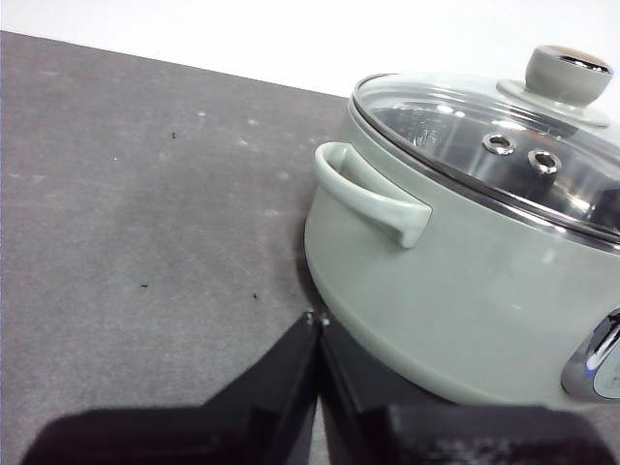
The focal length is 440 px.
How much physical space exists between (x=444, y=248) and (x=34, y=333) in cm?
23.1

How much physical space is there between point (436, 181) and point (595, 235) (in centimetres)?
7.6

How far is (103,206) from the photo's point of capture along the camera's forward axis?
358mm

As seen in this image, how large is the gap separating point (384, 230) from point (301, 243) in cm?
14.3

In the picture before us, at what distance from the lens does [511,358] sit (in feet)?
0.787

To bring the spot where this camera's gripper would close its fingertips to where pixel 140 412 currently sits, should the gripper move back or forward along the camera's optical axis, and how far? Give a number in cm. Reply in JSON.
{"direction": "back", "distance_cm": 7.6}

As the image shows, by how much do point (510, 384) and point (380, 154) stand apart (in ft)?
0.484

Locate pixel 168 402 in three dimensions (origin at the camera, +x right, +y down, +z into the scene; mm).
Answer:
(-79, 90, 235)

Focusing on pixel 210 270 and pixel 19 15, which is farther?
pixel 19 15

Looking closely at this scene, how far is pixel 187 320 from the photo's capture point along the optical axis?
0.283 meters

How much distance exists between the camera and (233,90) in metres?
0.669

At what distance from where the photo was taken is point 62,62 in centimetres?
59.2

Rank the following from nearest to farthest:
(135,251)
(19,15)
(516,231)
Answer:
1. (516,231)
2. (135,251)
3. (19,15)

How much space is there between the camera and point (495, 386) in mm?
249

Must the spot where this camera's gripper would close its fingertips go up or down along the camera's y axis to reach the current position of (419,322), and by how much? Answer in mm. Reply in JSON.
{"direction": "down", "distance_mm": 24}

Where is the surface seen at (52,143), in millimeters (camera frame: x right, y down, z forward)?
(-249, -84, 416)

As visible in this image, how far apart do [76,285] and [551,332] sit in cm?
28.3

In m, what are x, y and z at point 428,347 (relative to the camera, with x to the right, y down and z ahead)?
(0.064, 0.066, 0.252)

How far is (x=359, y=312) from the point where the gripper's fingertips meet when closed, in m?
0.148

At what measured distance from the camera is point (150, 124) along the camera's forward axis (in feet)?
1.641

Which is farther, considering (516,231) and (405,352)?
(405,352)

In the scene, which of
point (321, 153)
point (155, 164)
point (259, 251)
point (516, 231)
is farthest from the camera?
point (155, 164)

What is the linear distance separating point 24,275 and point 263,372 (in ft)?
0.848

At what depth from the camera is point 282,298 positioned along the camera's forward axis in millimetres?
319

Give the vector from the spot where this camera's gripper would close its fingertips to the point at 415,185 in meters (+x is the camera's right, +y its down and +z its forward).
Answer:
(0.051, -0.051, 0.095)

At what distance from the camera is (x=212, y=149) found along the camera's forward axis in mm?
486

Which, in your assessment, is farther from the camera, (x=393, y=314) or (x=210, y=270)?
(x=210, y=270)
